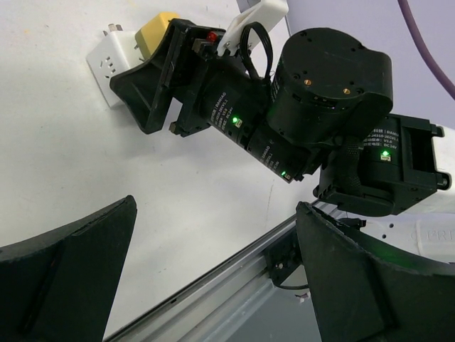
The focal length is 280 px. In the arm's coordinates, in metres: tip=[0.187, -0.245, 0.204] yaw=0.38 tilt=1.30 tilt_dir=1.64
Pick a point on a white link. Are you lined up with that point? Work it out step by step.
White link: pixel (435, 234)
Where the gripper would land if lowered straight down: (76, 224)
Gap right in the picture ≈ 0.340 m
Gap up in the picture ≈ 0.003 m
Picture right, in the arm's axes = (cos(yaw), sin(yaw)) = (cos(0.38), sin(0.38)) = (0.929, 0.371)
Picture up, in the arm's axes = (-sin(yaw), cos(yaw)) = (-0.371, 0.929)
Move = gap right × picture right + gap up × picture up = 0.340 × (0.929, 0.371) + 0.003 × (-0.371, 0.929) = (0.315, 0.129) m
New position = tip + move = (0.187, -0.245) + (0.315, 0.129) = (0.502, -0.116) m
Distance to move = √(0.315² + 0.129²) = 0.340 m
Lined up (within 0.02 m)? 0.340 ≥ 0.02, so no
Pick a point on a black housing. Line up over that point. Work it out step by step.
Black housing: pixel (206, 78)
Where the gripper would land if lowered straight down: (76, 224)
Gap right in the picture ≈ 0.028 m
Gap up in the picture ≈ 0.113 m
Picture right, in the arm's axes = (cos(yaw), sin(yaw)) = (cos(0.38), sin(0.38)) = (0.929, 0.371)
Picture up, in the arm's axes = (-sin(yaw), cos(yaw)) = (-0.371, 0.929)
Move = gap right × picture right + gap up × picture up = 0.028 × (0.929, 0.371) + 0.113 × (-0.371, 0.929) = (-0.016, 0.115) m
New position = tip + move = (0.187, -0.245) + (-0.016, 0.115) = (0.171, -0.130) m
Distance to move = √((-0.016)² + 0.115²) = 0.116 m
Lined up to begin with (within 0.02 m)? 0.116 ≥ 0.02, so no
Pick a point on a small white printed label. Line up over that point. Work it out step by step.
Small white printed label: pixel (225, 112)
Where the gripper would land if lowered straight down: (76, 224)
Gap right in the picture ≈ 0.047 m
Gap up in the picture ≈ 0.089 m
Picture right, in the arm's axes = (cos(yaw), sin(yaw)) = (cos(0.38), sin(0.38)) = (0.929, 0.371)
Picture up, in the arm's axes = (-sin(yaw), cos(yaw)) = (-0.371, 0.929)
Move = gap right × picture right + gap up × picture up = 0.047 × (0.929, 0.371) + 0.089 × (-0.371, 0.929) = (0.011, 0.100) m
New position = tip + move = (0.187, -0.245) + (0.011, 0.100) = (0.198, -0.145) m
Distance to move = √(0.011² + 0.100²) = 0.101 m
Lined up to begin with (within 0.02 m)? 0.101 ≥ 0.02, so no
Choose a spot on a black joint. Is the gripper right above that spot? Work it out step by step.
Black joint: pixel (398, 167)
Where the gripper would land if lowered straight down: (76, 224)
Gap right in the picture ≈ 0.123 m
Gap up in the picture ≈ 0.037 m
Picture right, in the arm's axes = (cos(yaw), sin(yaw)) = (cos(0.38), sin(0.38)) = (0.929, 0.371)
Picture up, in the arm's axes = (-sin(yaw), cos(yaw)) = (-0.371, 0.929)
Move = gap right × picture right + gap up × picture up = 0.123 × (0.929, 0.371) + 0.037 × (-0.371, 0.929) = (0.101, 0.080) m
New position = tip + move = (0.187, -0.245) + (0.101, 0.080) = (0.288, -0.165) m
Distance to move = √(0.101² + 0.080²) = 0.129 m
Lined up (within 0.02 m)? 0.129 ≥ 0.02, so no
